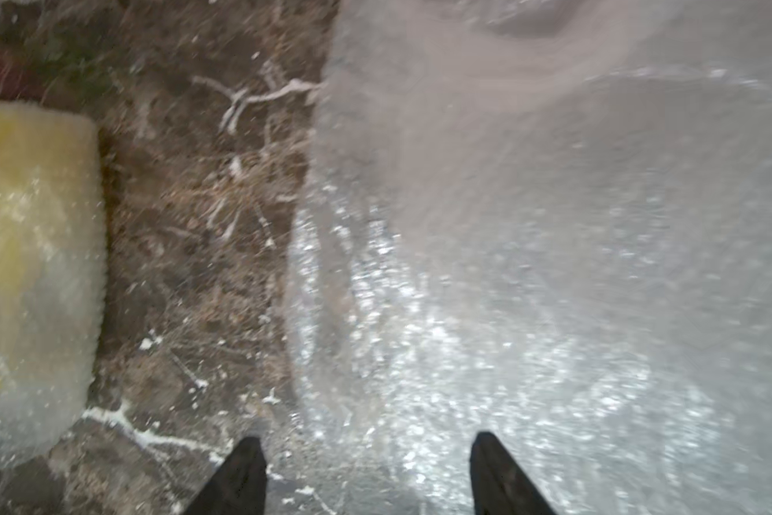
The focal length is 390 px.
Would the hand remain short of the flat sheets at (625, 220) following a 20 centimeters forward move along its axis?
no
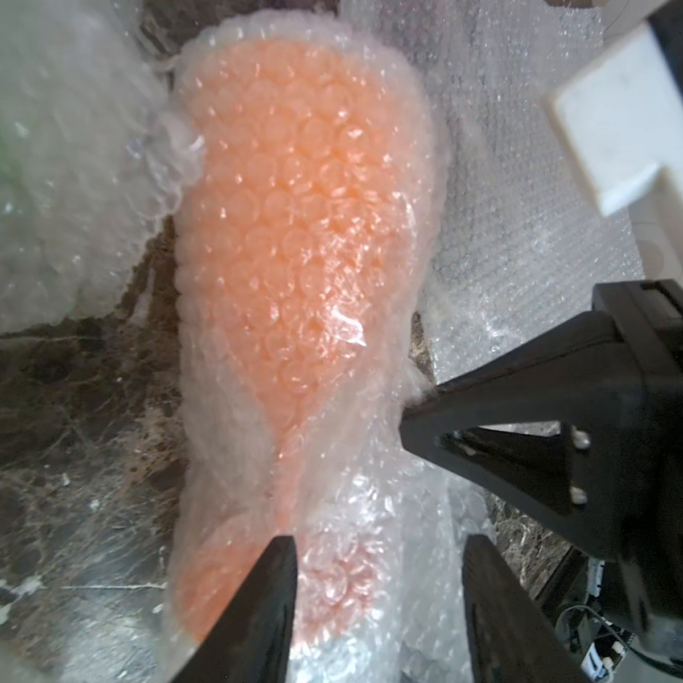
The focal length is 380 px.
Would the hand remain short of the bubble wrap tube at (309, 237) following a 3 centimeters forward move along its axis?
yes
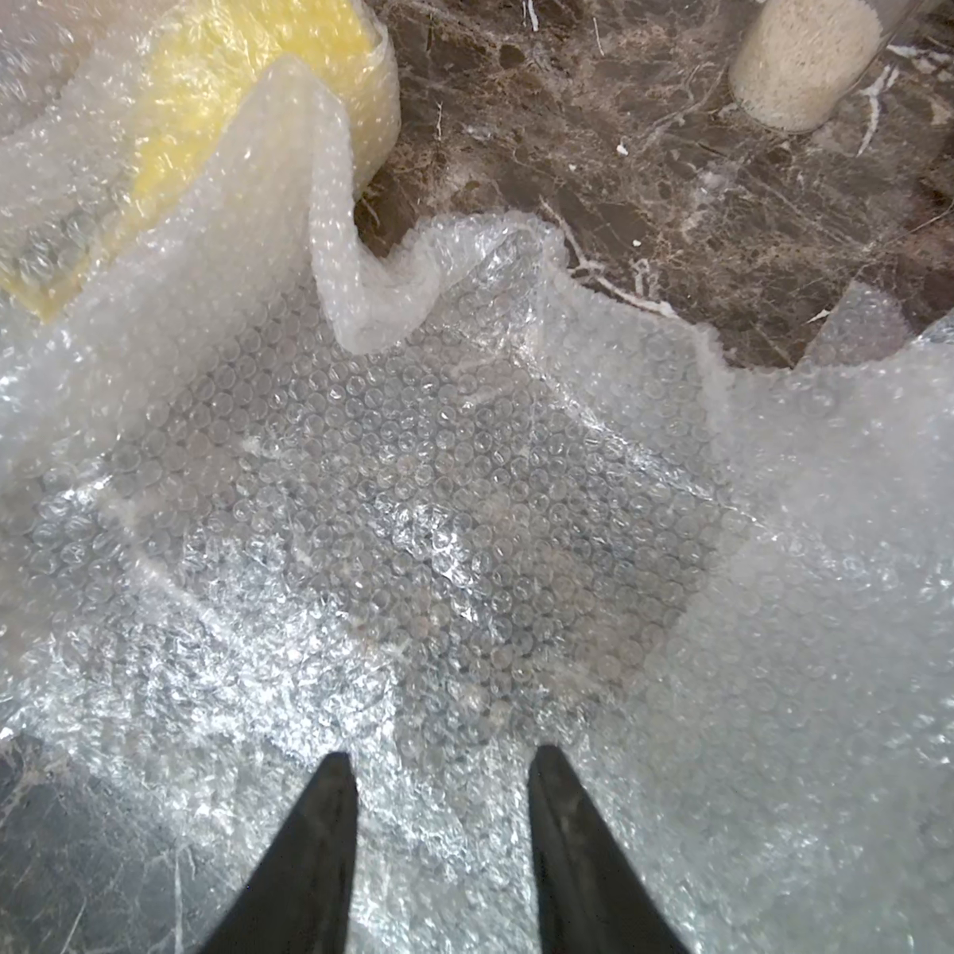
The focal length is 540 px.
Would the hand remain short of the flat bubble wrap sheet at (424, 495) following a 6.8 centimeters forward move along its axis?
yes
